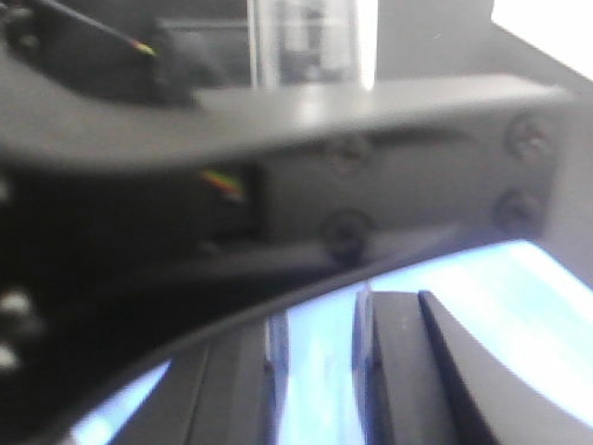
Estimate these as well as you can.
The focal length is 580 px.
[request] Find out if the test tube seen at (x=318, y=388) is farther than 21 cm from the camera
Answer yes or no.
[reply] No.
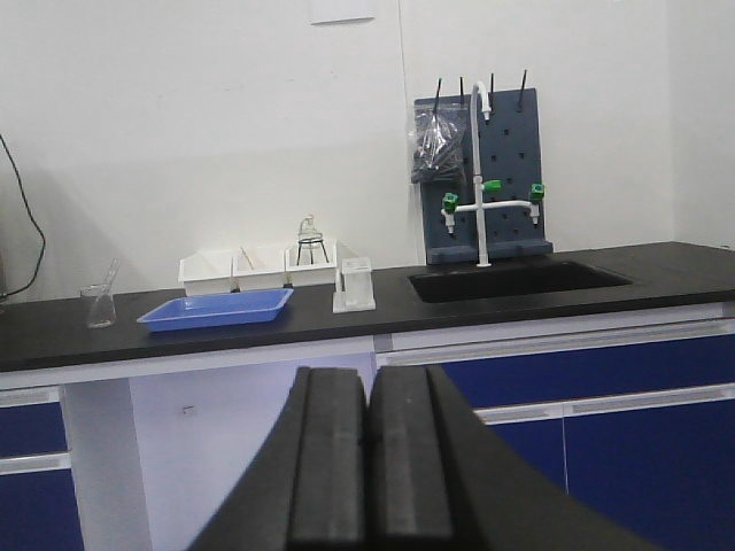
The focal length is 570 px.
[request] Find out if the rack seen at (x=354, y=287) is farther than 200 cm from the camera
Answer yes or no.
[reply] No.
